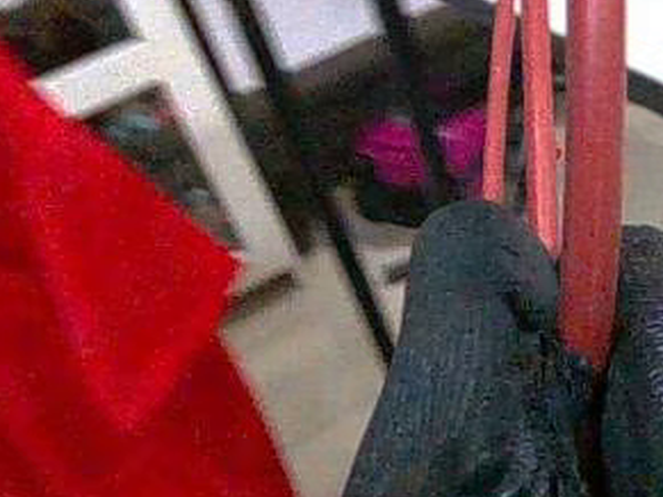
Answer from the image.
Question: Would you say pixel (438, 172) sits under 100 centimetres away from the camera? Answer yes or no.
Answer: yes

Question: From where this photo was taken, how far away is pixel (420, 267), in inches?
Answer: Close to 3.1 inches.

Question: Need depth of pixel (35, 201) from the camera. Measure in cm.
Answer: Its depth is about 55.6 centimetres.

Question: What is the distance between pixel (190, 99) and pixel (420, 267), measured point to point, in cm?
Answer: I get 118.6 centimetres.

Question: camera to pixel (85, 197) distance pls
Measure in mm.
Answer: Estimated at 565 millimetres.

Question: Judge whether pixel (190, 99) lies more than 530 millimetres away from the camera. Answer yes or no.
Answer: yes

